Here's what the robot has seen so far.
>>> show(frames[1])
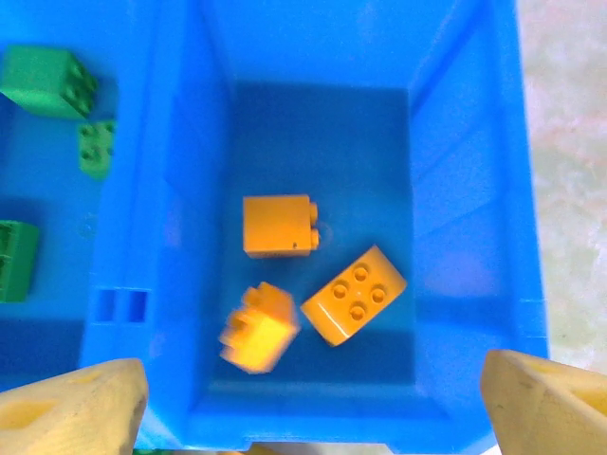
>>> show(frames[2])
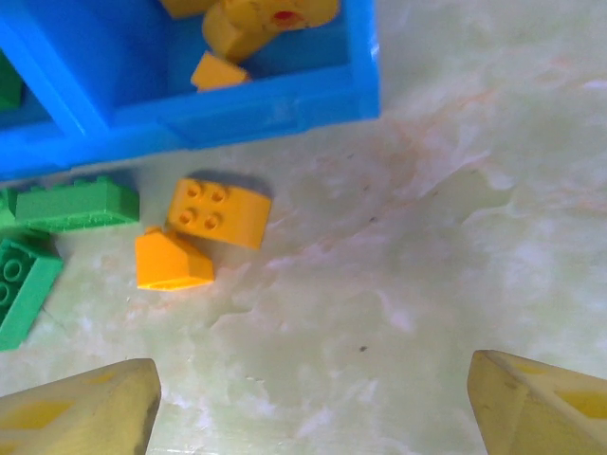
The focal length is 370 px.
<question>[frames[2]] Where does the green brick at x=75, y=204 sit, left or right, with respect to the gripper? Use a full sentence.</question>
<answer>The green brick at x=75, y=204 is positioned to the gripper's left.</answer>
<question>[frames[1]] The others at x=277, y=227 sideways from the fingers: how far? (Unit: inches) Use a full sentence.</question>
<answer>The side-to-side move that centers the gripper on the others at x=277, y=227 is 0.7 in left.</answer>
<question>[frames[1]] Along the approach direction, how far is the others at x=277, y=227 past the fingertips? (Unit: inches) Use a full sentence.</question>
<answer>Along the gripper's pointing direction, the others at x=277, y=227 lies ahead of the fingertips by 4.9 in.</answer>
